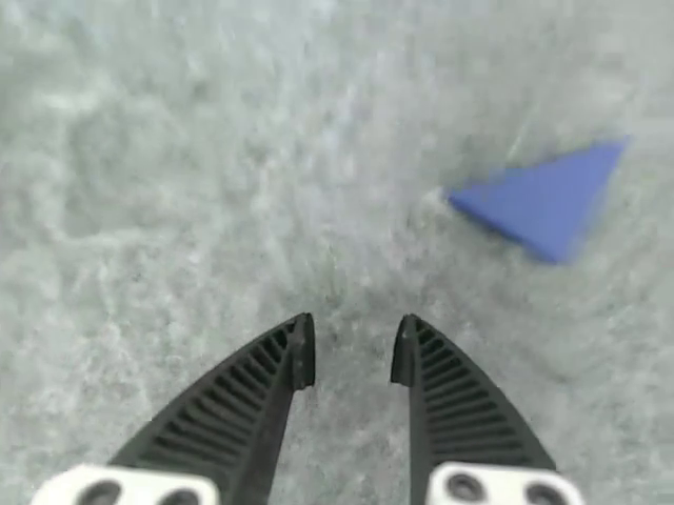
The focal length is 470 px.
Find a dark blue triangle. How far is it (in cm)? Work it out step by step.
Location: (541, 204)
Endpoints: (536, 166), (563, 261)
Span in pixels = √((563 − 536)² + (261 − 166)²) = 99 px
True span ≈ 3.4 cm
Depth = focal length × true span / span in pixels = 470 × 3.4 / 99 = 16.1 cm
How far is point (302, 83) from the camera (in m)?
0.15
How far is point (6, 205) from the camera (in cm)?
13.7
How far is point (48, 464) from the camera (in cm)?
13.4
